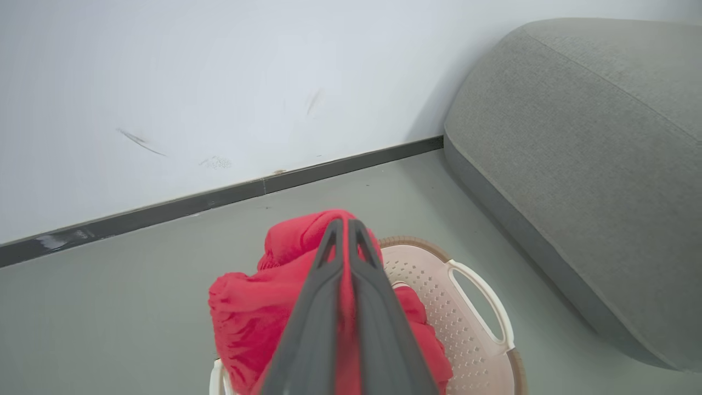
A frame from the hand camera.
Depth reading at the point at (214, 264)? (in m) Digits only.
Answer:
0.425
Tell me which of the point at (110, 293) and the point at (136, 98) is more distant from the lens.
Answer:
point at (110, 293)
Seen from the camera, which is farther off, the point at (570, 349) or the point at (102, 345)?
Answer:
point at (570, 349)
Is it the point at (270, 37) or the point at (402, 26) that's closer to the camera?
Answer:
point at (270, 37)
